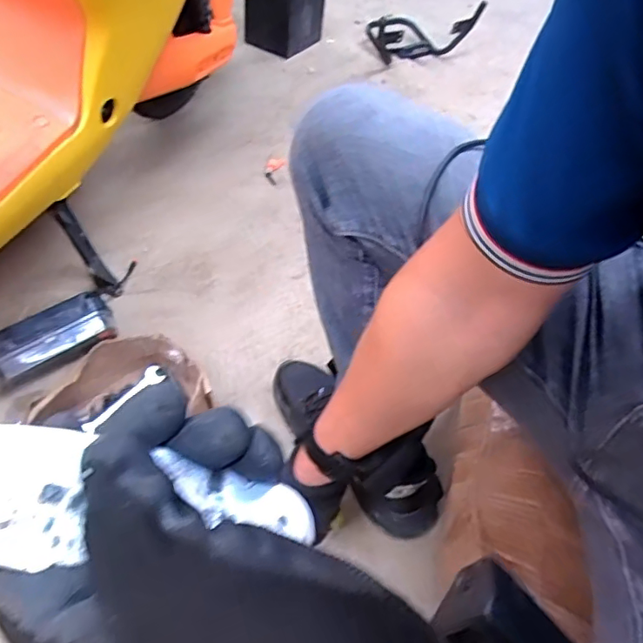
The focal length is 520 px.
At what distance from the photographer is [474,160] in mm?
418

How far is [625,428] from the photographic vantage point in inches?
14.72

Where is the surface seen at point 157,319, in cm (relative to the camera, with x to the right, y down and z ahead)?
(-26.1, -0.4, 82.3)

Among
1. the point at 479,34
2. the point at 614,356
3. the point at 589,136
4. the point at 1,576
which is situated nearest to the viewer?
the point at 1,576

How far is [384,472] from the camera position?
506mm

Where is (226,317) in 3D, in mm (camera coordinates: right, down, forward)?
(-156, -9, 852)

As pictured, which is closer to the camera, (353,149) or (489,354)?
(489,354)

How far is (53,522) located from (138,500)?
0.142 ft

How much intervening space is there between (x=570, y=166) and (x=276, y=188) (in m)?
0.863

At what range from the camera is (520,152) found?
270mm

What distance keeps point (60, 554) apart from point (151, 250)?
822mm

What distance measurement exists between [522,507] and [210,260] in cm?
62.7

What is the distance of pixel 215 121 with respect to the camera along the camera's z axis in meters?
1.211

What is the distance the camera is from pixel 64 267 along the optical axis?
2.908 ft

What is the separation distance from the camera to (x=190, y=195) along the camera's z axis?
40.45 inches

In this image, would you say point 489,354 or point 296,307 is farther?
point 296,307

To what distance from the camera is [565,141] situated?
0.805 ft

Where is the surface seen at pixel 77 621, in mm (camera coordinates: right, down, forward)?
(-59, 72, 131)

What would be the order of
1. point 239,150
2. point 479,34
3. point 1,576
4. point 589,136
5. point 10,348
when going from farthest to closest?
point 479,34 > point 239,150 > point 10,348 > point 589,136 > point 1,576

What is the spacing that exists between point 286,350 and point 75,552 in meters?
0.670

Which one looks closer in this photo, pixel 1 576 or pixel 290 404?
pixel 1 576

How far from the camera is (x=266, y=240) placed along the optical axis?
971 millimetres

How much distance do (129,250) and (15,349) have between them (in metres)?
0.278
